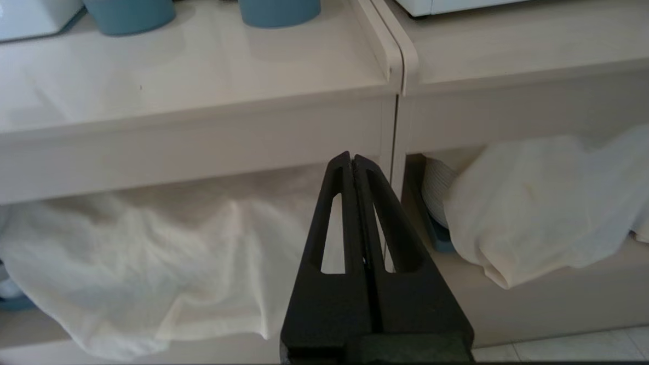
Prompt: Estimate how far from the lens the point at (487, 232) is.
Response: Estimated at 28.2 inches.

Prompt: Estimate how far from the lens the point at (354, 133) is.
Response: Estimated at 16.2 inches.

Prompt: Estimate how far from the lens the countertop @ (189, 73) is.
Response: Estimated at 16.2 inches.

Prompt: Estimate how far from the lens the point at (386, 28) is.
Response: Estimated at 15.5 inches.

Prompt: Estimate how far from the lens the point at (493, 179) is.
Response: Estimated at 24.7 inches.

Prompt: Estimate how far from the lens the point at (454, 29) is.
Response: Estimated at 17.4 inches.

